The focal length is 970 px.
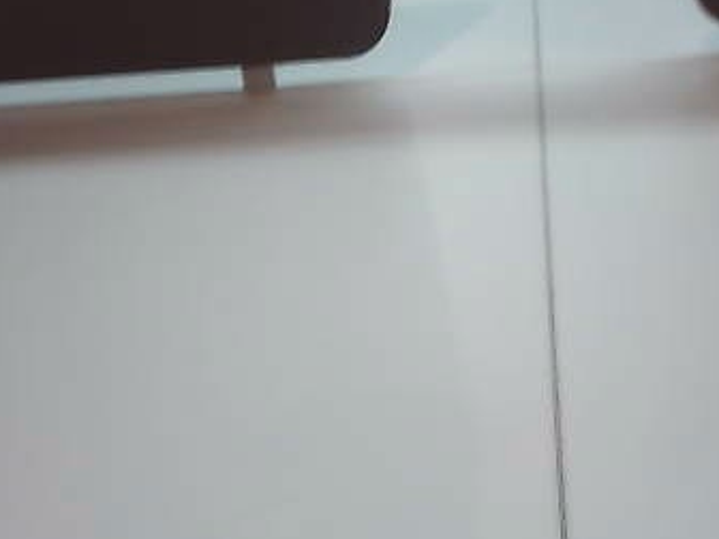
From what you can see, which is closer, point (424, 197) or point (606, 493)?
point (606, 493)

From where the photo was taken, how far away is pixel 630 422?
34.2cm

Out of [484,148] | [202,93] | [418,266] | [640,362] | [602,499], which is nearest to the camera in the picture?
[602,499]

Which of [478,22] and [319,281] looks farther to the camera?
[478,22]

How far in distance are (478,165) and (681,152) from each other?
0.112 m

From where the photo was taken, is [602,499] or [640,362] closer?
[602,499]

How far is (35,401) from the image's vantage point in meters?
0.406

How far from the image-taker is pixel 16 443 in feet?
1.255

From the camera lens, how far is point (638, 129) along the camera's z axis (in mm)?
563

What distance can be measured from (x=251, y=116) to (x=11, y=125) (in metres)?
0.180

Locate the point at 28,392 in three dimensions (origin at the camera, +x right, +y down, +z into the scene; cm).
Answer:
(-13.6, 5.1, 41.1)

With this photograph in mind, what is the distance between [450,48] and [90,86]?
27.8cm

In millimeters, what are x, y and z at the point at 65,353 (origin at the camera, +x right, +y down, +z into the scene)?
(-128, 37, 434)

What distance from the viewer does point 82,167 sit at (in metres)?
0.622

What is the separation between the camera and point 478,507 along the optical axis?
1.035 feet

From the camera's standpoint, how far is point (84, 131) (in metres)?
0.678

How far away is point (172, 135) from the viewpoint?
2.141 feet

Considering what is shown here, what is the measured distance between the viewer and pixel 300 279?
1.521ft

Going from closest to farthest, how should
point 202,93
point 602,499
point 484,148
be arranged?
point 602,499, point 484,148, point 202,93

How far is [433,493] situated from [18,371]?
0.201 m

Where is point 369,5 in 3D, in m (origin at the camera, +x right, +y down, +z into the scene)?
(0.007, -0.177, 0.654)

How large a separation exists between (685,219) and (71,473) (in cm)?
29.9

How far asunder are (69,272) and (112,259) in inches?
0.85
